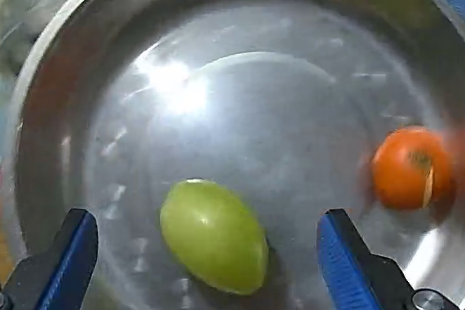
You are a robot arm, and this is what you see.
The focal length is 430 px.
When handing tools across in bottom-to-top image order, which of the green fruit located at x=213, y=246 or the blurred orange located at x=411, y=169 passes over first?
A) the green fruit
B) the blurred orange
A

For a loop over y counting down from height-1 in top-left-origin pixel coordinates, which is reached first, the green fruit located at x=213, y=246 or the blurred orange located at x=411, y=169?
A) the blurred orange
B) the green fruit
B

If this photo were flipped left-to-right, would the green fruit located at x=213, y=246 be to the right or left of the blurred orange located at x=411, y=169?
A) left
B) right
B

If something is placed just left of the blurred orange located at x=411, y=169 in the picture, is it on the side of the blurred orange located at x=411, y=169 that faces the green fruit located at x=213, y=246?
A) yes
B) no
A

